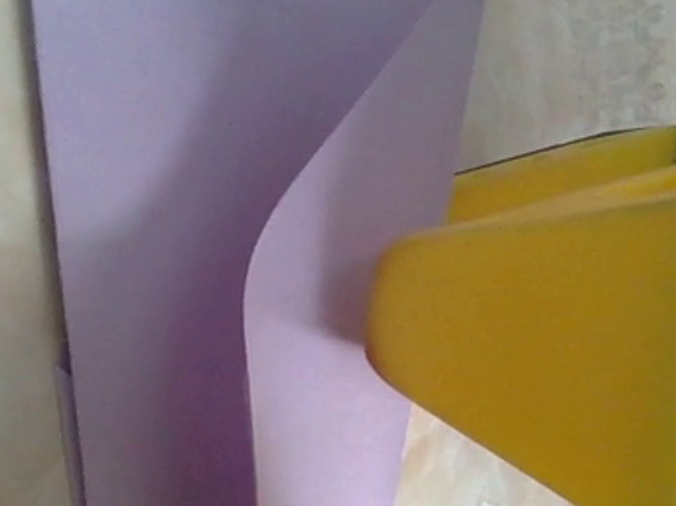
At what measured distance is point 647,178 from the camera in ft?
0.309

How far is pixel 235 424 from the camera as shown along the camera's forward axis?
97 millimetres

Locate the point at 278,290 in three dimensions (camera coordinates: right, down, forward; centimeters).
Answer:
(-0.7, 0.5, 9.8)

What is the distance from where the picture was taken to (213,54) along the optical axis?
0.097 metres

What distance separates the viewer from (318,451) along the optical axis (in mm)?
102

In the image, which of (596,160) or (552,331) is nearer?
(552,331)

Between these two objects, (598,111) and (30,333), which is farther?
(598,111)

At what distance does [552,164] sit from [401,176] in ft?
0.102

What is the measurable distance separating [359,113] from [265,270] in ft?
0.090

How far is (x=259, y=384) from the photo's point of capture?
0.095 metres

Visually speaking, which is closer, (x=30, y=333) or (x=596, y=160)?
(x=30, y=333)

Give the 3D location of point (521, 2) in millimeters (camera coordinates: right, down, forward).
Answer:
(47, -65, 213)

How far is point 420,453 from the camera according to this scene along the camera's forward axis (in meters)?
0.153

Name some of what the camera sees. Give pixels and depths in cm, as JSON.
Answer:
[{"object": "sheet", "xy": [182, 156], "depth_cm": 9.2}]

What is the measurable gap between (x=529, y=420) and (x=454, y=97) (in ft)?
0.200

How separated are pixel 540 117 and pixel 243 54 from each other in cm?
14.3

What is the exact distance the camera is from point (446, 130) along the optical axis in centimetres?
11.8

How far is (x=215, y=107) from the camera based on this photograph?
0.319 ft
